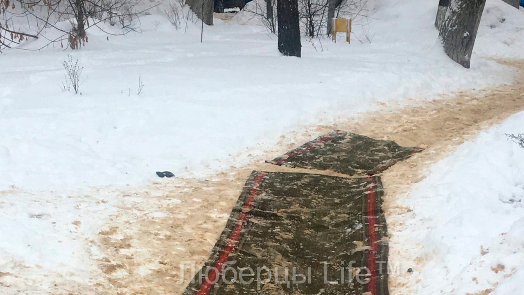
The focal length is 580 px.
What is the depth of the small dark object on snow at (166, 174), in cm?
620.5
